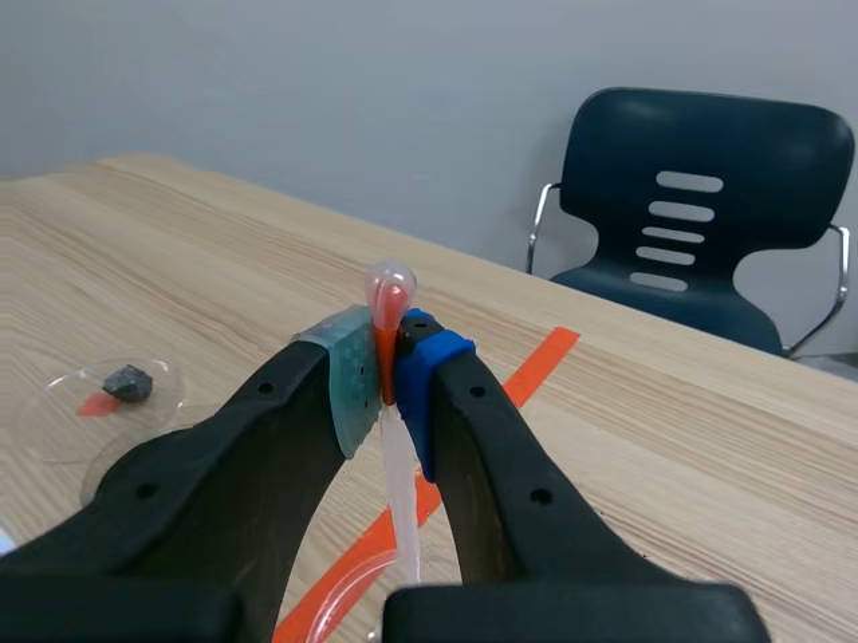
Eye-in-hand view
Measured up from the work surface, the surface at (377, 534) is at 0.0 centimetres.
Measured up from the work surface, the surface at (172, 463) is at 17.4 centimetres.
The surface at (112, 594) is 18.4 centimetres above the work surface.
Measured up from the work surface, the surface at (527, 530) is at 17.6 centimetres.
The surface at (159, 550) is 17.4 centimetres above the work surface.
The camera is 22.9 centimetres above the work surface.
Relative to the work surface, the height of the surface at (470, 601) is 18.6 centimetres.
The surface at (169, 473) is 17.4 centimetres above the work surface.
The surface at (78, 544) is 17.6 centimetres above the work surface.
